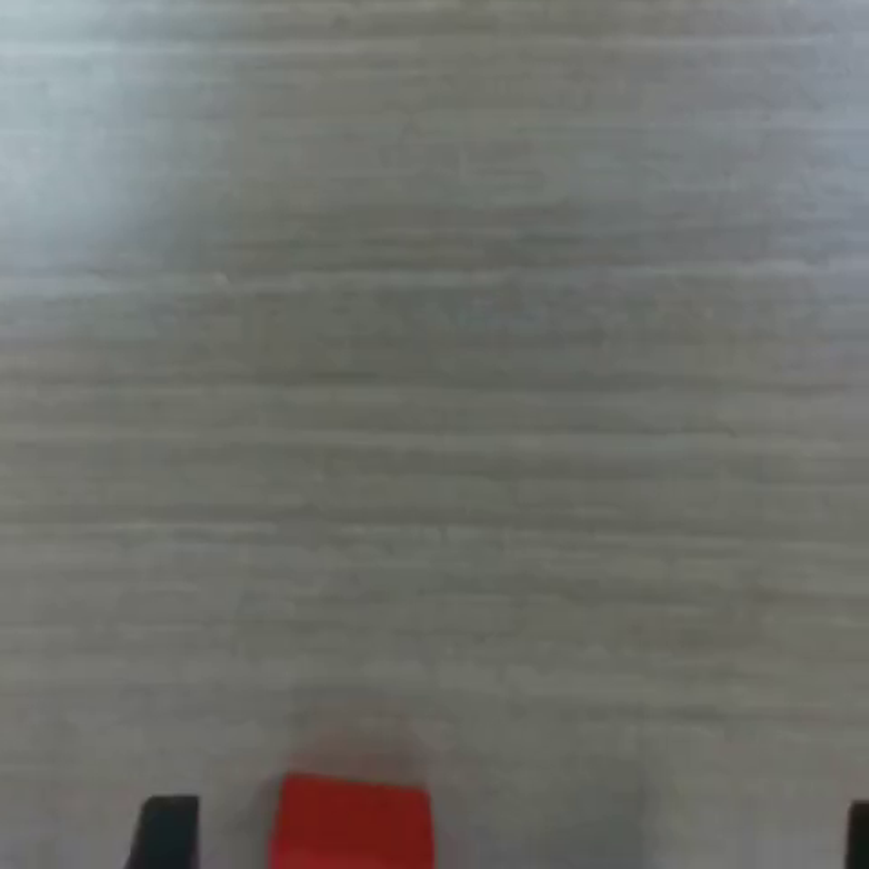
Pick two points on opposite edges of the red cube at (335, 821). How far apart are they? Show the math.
True size: about 2.5 cm
Endpoints: (277, 821), (431, 821)
Size in the image = 431 - 277 = 154 px
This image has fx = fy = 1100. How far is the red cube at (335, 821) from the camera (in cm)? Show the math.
Distance = focal length * true size / size in the image = 1100 * 2.5 / 154 = 17.9 cm
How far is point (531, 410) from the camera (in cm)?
17.9
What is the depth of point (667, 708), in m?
0.184
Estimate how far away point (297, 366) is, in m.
0.181
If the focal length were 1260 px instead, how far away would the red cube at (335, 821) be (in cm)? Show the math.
Distance = focal length * true size / size in the image = 1260 * 2.5 / 154 = 20.5 cm
